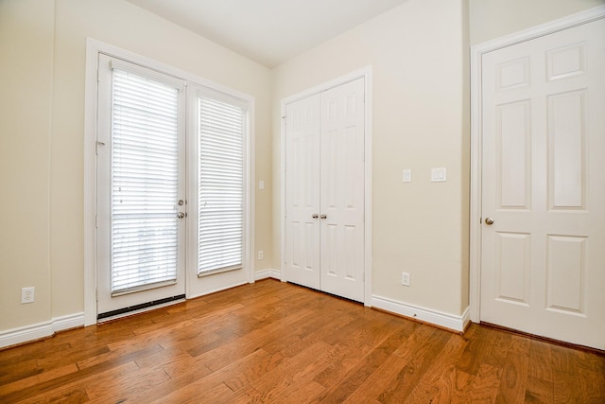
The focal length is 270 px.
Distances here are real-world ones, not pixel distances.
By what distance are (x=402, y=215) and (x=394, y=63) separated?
4.81 ft

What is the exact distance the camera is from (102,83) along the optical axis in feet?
7.84

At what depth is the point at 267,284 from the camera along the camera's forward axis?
3562 millimetres

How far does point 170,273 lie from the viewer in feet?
9.26

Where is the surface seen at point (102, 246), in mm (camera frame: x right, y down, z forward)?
(-1777, 395, 2391)

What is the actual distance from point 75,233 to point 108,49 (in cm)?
164

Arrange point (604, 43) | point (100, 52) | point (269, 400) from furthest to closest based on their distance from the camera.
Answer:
point (100, 52) > point (604, 43) > point (269, 400)

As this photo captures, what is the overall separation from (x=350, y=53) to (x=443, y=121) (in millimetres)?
1329

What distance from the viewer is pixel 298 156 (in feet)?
11.5

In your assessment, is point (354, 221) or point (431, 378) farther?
point (354, 221)

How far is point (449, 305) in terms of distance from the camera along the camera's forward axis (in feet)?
7.54

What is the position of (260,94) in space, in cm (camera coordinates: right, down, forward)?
(-58, -149, 371)

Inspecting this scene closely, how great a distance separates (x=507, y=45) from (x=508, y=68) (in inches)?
7.3

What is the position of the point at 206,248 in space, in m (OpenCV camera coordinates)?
(-1.11, 0.54, 3.12)

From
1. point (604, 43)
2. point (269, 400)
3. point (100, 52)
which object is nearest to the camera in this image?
point (269, 400)

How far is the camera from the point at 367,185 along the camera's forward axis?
2789mm

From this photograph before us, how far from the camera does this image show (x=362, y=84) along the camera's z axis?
2852 millimetres

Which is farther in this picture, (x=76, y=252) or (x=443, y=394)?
(x=76, y=252)

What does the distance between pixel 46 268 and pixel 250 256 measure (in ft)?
6.52

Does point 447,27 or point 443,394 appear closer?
point 443,394

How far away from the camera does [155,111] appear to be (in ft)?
8.87

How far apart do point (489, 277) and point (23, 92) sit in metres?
4.03

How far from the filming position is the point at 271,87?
386 cm
